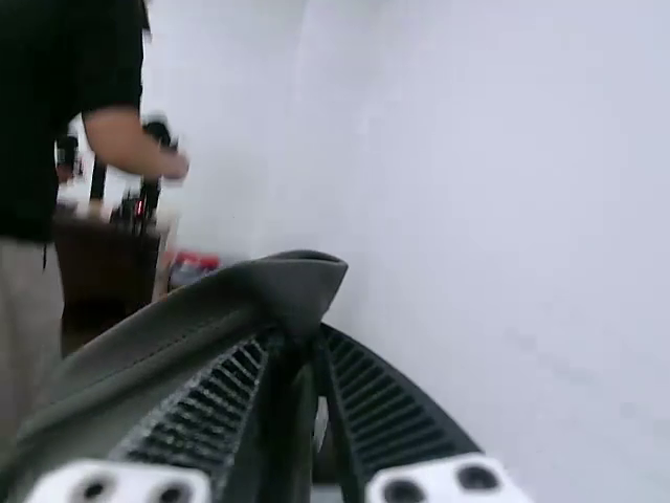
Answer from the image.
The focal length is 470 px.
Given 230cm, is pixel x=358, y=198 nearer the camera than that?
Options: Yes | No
Yes
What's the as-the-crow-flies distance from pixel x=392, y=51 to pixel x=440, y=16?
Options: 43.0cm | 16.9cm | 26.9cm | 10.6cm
16.9cm
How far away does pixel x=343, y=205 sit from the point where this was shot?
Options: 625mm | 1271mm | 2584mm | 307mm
1271mm
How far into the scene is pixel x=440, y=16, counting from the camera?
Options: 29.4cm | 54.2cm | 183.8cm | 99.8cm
99.8cm
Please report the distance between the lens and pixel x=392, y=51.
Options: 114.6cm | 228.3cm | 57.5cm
114.6cm
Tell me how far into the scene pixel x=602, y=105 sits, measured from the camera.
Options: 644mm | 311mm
644mm
